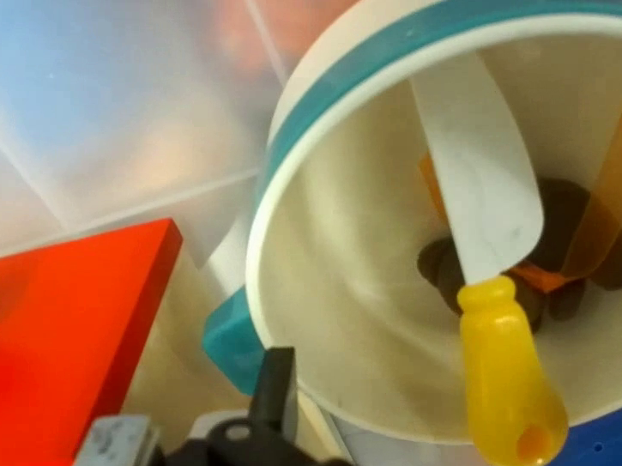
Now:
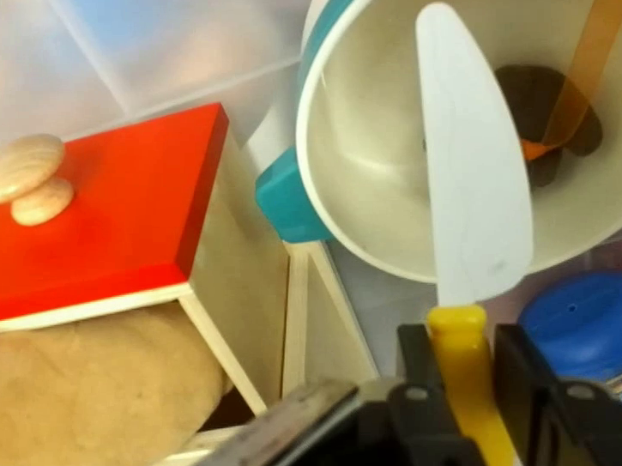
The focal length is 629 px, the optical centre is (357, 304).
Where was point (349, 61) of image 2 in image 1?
[329, 172]
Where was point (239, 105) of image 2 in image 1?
[200, 217]
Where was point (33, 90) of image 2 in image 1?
out of view
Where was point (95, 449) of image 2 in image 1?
out of view
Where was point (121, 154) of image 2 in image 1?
[48, 281]
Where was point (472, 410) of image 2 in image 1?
out of view
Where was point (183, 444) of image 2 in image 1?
out of view
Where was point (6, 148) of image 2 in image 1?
out of view
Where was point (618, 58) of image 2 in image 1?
out of view
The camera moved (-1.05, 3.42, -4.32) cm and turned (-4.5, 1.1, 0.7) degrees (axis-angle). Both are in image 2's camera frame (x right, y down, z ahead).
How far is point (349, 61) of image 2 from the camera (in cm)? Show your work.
Match in image 1: (329, 172)
Lens distortion: small
Without the rotation = (329, 172) rotated by (4.5, -1.1, -0.7) degrees = (314, 120)
Shift in y = 120 − 61 = 59 px
Pixels from centre = 120 − 304 = -184 px
Depth = (focal length × move down − pixels from centre × move ahead) / shift = (629 × 3.42 − (-184) × (-4.32)) / 59 = (2151.18 − 794.88) / 59 = 1356.3 / 59 = 23.0 cm
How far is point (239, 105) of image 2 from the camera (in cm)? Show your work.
Match in image 1: (200, 217)
Lens distortion: small
Without the rotation = (200, 217) rotated by (4.5, -1.1, -0.7) degrees = (183, 167)
Shift in y = 167 − 105 = 62 px
Pixels from centre = 167 − 304 = -137 px
Depth = (focal length × move down − pixels from centre × move ahead) / shift = (629 × 3.42 − (-137) × (-4.32)) / 62 = (2151.18 − 591.84) / 62 = 1559.34 / 62 = 25.2 cm
